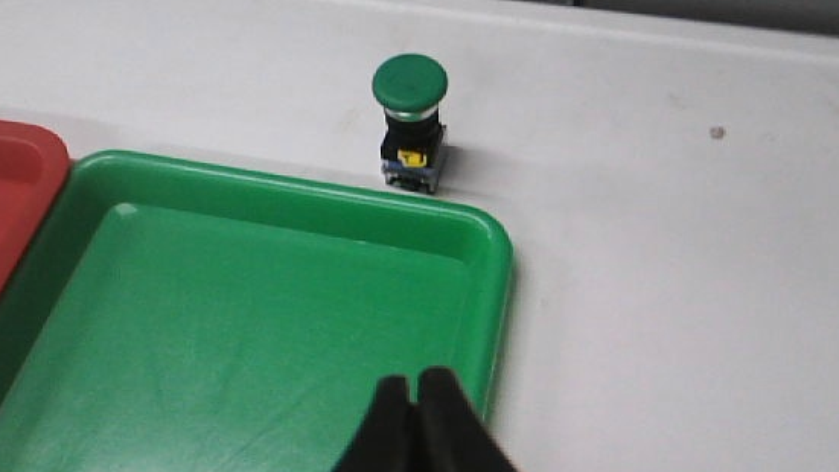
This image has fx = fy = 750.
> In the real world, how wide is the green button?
0.036 m
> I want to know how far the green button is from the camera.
0.373 m
